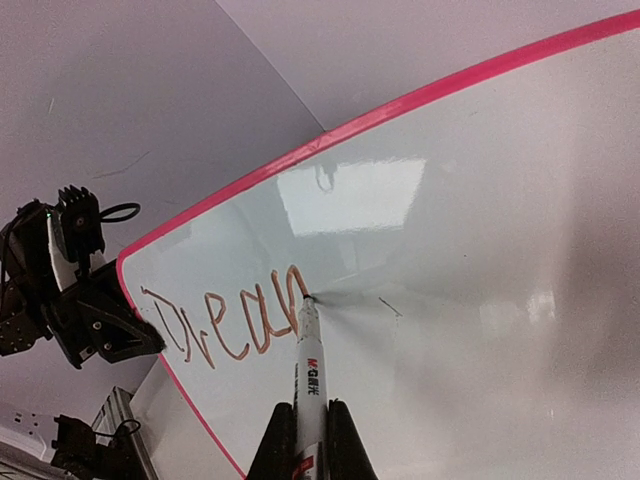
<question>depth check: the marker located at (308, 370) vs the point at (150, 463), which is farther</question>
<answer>I think the point at (150, 463).</answer>
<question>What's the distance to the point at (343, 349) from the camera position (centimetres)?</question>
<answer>Close to 14.9 cm.</answer>
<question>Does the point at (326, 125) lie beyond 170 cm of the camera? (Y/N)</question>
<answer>N.</answer>
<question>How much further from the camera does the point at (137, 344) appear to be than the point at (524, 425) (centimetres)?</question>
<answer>By about 10.8 cm.</answer>
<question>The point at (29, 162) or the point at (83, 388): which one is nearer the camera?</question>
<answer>Pretty sure it's the point at (29, 162).</answer>
